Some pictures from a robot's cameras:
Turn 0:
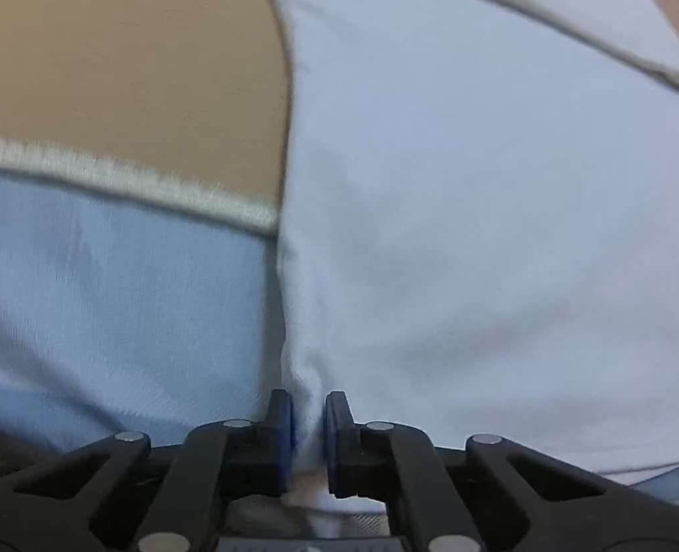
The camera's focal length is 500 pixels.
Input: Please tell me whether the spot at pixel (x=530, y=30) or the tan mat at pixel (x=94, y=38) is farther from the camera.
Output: the spot at pixel (x=530, y=30)
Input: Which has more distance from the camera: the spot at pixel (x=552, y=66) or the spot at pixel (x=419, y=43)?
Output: the spot at pixel (x=552, y=66)
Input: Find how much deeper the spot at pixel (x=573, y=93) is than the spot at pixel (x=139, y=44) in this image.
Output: 9.8 cm
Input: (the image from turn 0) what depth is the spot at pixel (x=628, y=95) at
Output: 36.9 cm
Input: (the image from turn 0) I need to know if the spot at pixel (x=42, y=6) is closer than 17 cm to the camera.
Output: no
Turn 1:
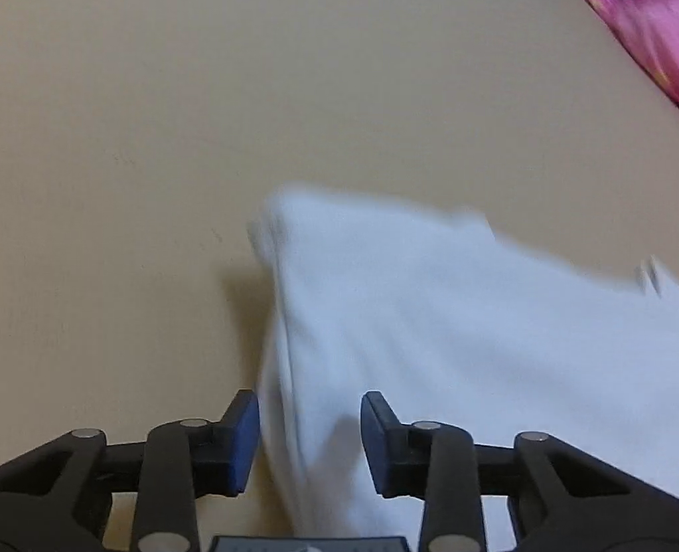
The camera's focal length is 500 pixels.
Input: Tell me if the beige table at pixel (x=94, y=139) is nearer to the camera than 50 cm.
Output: yes
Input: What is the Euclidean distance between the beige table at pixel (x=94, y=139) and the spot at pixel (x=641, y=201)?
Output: 60.6 cm
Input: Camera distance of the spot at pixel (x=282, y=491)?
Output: 18.0 cm
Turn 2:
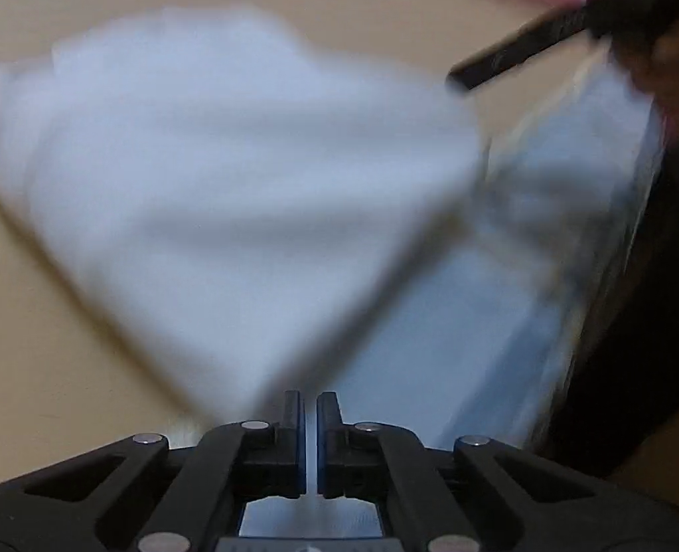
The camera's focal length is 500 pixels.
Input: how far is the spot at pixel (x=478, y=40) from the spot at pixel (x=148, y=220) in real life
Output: 62.9 cm
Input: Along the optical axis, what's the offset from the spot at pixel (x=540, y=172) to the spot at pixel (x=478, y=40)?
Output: 25.0 cm
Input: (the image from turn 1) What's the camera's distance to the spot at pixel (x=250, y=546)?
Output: 6.2 cm
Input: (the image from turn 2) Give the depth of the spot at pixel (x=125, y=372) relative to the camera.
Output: 21.8 cm
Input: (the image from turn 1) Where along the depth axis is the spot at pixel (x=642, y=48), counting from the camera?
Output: 104.6 cm
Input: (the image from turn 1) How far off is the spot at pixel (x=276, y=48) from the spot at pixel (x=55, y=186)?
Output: 24.4 cm
